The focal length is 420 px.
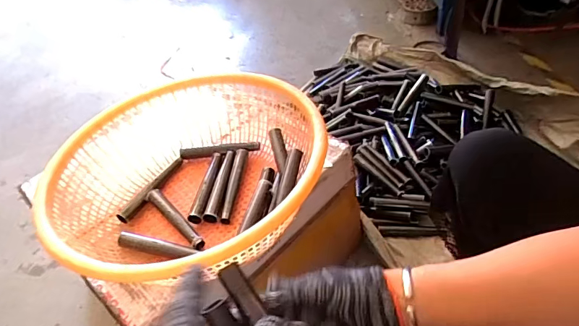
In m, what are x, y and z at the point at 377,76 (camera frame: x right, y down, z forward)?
(0.277, -0.269, 1.298)

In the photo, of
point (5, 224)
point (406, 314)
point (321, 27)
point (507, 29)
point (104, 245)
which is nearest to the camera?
point (406, 314)

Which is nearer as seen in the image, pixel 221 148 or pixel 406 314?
pixel 406 314

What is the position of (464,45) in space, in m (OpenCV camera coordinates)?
(0.581, -0.388, 1.362)

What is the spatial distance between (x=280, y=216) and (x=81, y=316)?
2.148 feet

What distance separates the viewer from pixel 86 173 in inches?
27.23

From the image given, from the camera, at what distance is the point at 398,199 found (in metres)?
0.940

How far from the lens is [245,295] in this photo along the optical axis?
0.289 m

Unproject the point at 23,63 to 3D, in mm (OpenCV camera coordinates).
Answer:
(-1159, -433, 1880)

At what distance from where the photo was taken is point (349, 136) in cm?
109.7

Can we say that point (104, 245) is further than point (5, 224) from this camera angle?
No

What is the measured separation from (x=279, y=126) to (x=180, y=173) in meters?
0.196

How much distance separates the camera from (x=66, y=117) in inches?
57.76

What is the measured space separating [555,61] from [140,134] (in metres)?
1.338

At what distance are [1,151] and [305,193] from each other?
4.197ft

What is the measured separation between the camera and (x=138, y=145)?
76.0 centimetres

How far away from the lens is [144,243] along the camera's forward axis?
0.640 metres

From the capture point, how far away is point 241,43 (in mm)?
1676

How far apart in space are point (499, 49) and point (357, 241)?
91.0cm

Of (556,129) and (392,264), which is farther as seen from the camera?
(556,129)

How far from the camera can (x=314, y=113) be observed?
0.622 meters

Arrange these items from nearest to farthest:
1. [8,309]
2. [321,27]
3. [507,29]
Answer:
[8,309], [507,29], [321,27]

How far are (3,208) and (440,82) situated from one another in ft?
4.336
